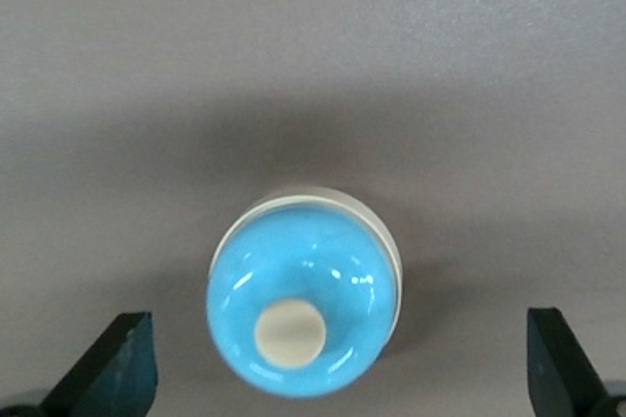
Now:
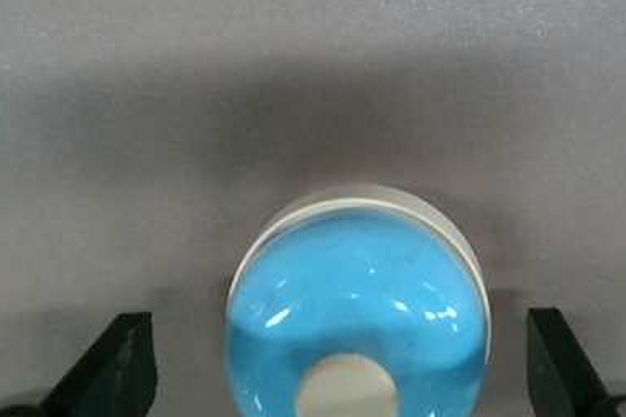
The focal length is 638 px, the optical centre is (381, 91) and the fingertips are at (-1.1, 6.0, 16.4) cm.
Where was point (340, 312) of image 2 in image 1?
[289, 274]
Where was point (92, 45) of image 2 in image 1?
[110, 84]
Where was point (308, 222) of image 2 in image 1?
[267, 213]
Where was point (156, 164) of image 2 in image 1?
[157, 173]
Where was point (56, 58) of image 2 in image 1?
[84, 94]
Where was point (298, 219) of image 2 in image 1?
[260, 210]
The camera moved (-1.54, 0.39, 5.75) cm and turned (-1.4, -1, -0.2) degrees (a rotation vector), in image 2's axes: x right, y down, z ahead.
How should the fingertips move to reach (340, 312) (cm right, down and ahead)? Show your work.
In image 1: (289, 274)
Lens distortion: small
Corrected for the turn = (289, 274) rotated by (1.4, 1, 0.2) degrees = (300, 257)
Shift in y = 257 - 312 = -55 px
Pixels from centre = 257 - 91 = 166 px
Depth = (focal length * move down - pixels from centre * move ahead) / shift = (638 * 0.39 - 166 * 5.75) / (-55) = (248.82 - 954.5) / (-55) = -705.68 / (-55) = 12.8 cm
Right of the camera = (x - centre x) * depth / focal length = (340 - 381) * 12.8 / 638 = -0.8 cm
Down from the camera = (y - centre y) * depth / focal length = (312 - 91) * 12.8 / 638 = 4.4 cm
From the fingertips = (right, down, depth) - fingertips = (-0.8, 4.4, 12.8) - (-1.1, 6.0, 16.4) = (0.3, -1.6, -3.6) cm
If I closed now, would that point be between the fingertips? no
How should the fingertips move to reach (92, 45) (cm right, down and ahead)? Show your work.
In image 1: (110, 84)
Lens distortion: small
Corrected for the turn = (110, 84) rotated by (1.4, 1, 0.2) degrees = (123, 68)
Shift in x = 123 - 92 = 31 px
Pixels from centre = 123 - 381 = -258 px
Depth = (focal length * move right - pixels from centre * move ahead) / shift = (638 * (-1.54) - (-258) * 5.75) / 31 = (-982.52 - (-1483.5)) / 31 = 500.98 / 31 = 16.2 cm
Right of the camera = (x - centre x) * depth / focal length = (92 - 381) * 16.2 / 638 = -7.3 cm
Down from the camera = (y - centre y) * depth / focal length = (45 - 91) * 16.2 / 638 = -1.2 cm
From the fingertips = (right, down, depth) - fingertips = (-7.3, -1.2, 16.2) - (-1.1, 6.0, 16.4) = (-6.2, -7.2, -0.2) cm
If I closed now, would that point be between the fingertips? no
